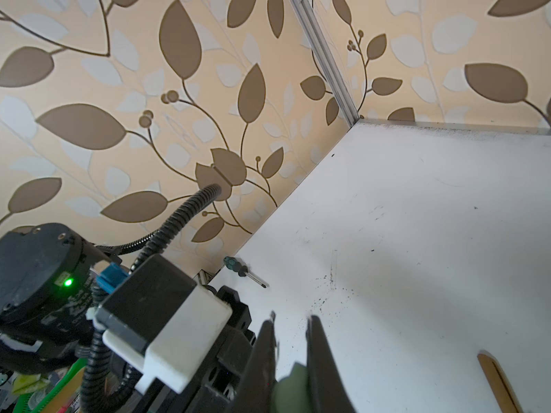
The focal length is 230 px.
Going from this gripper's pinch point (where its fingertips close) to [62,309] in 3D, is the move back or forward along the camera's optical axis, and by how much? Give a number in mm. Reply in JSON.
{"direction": "forward", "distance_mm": 52}

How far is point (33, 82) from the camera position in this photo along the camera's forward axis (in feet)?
1.648

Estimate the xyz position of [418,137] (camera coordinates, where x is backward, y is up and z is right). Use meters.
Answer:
(-0.563, 0.165, 0.365)

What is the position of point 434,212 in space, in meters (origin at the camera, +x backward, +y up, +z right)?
(-0.421, -0.011, 0.301)

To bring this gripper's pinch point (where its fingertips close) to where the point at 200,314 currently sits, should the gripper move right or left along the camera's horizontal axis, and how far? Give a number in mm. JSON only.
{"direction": "left", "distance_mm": 37}

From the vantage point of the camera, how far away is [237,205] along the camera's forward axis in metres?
0.776

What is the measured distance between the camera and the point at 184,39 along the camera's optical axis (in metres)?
0.577

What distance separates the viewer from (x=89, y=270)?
0.156 m

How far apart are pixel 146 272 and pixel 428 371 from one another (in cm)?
36.9

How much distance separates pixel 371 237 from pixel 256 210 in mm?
432

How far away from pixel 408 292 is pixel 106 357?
395 mm

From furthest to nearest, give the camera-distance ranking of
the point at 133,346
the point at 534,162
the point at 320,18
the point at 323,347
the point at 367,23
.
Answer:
the point at 320,18, the point at 367,23, the point at 534,162, the point at 133,346, the point at 323,347

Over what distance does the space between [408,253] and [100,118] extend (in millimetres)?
723

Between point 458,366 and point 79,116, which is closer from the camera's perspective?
point 458,366

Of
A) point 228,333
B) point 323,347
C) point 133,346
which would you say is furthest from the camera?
point 228,333

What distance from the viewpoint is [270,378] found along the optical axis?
0.070m

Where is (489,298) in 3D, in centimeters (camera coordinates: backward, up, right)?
(-30.2, -11.8, 29.3)

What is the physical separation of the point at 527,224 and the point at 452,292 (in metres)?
0.146

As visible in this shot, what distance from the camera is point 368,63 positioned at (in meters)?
0.621

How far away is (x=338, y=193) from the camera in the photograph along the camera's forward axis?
2.024 ft

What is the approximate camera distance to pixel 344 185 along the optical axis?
2.044 ft

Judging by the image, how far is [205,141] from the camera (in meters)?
0.671

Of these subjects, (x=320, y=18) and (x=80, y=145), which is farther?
(x=320, y=18)

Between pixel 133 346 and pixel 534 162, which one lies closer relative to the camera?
pixel 133 346

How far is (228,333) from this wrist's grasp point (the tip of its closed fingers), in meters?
0.086

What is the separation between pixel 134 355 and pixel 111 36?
66.3 cm

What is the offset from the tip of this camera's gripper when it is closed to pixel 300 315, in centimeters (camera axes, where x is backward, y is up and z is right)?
(-37.1, -15.7, 4.7)
